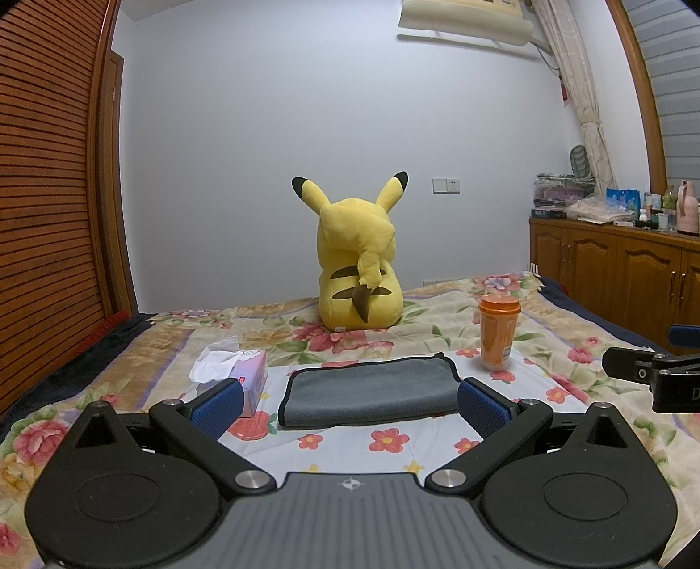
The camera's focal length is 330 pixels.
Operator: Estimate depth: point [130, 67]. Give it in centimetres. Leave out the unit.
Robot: 150.1
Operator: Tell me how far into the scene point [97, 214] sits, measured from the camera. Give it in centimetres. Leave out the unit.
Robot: 79.4
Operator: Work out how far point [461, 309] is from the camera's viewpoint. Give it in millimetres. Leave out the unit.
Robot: 997
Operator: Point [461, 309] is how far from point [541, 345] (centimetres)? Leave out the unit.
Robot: 33.2
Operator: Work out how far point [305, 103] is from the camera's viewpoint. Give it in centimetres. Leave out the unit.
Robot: 170.5
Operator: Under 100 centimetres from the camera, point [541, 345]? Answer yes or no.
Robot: Yes
